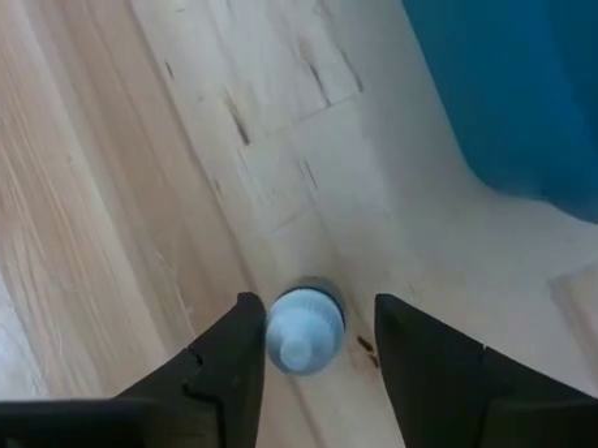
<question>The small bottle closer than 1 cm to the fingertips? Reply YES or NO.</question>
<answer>NO</answer>
